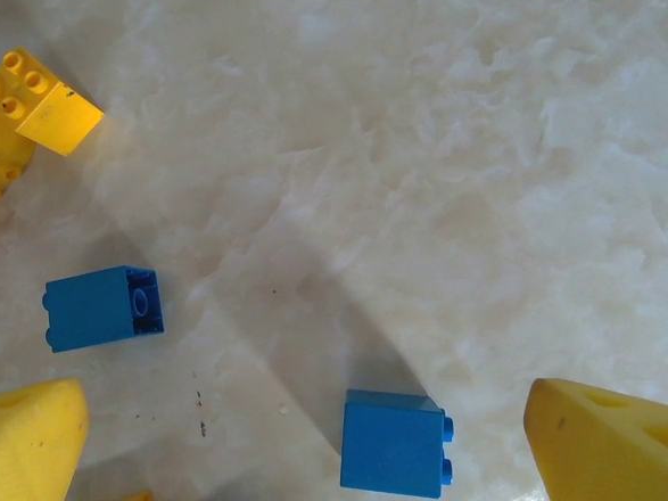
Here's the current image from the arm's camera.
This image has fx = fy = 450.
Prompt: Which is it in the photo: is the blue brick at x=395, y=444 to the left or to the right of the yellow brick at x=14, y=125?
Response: Right

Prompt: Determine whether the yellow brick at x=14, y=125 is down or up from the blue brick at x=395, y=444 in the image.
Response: Up

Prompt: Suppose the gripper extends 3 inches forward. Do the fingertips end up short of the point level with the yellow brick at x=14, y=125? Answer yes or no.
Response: Yes

